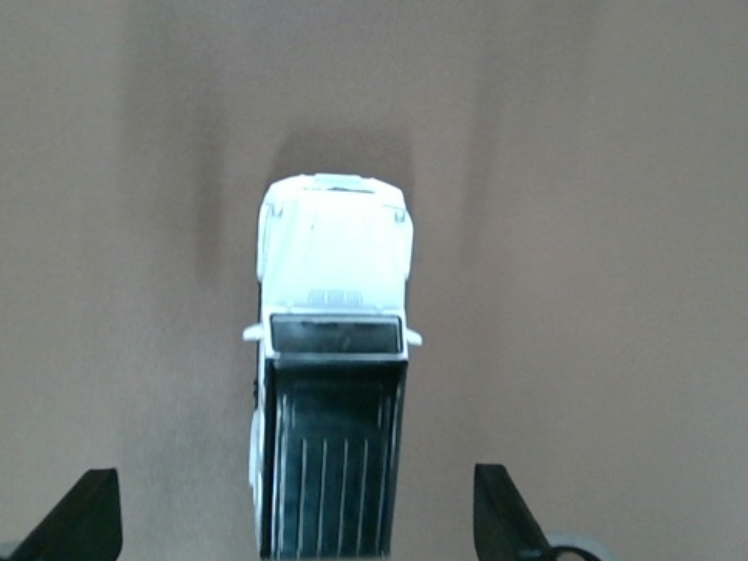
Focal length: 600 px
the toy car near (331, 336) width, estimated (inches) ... 1.7
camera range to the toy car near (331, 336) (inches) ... 7.0
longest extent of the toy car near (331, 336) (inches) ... 4.8
